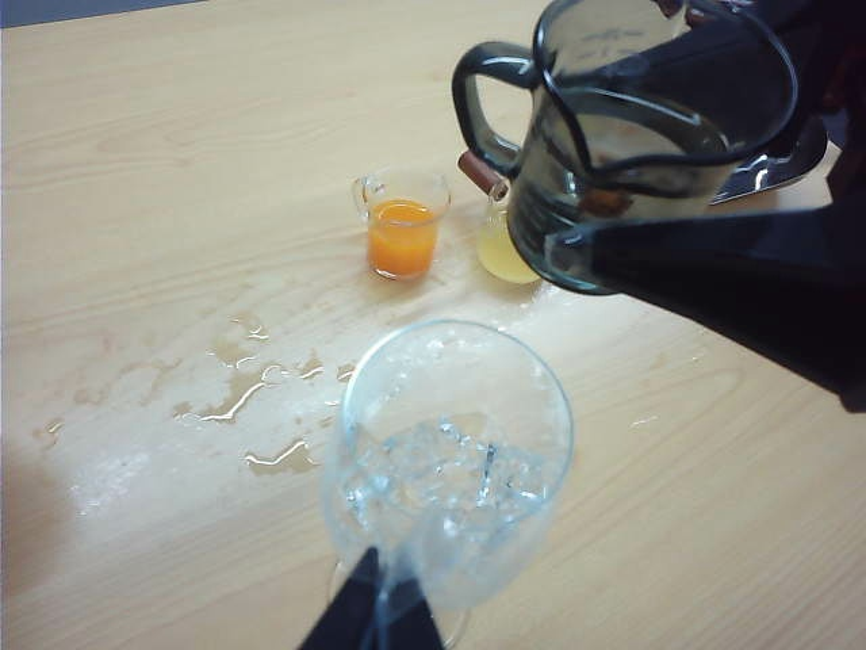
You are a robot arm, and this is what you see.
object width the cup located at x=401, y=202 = 2.1 in
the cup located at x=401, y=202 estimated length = 3.3 in
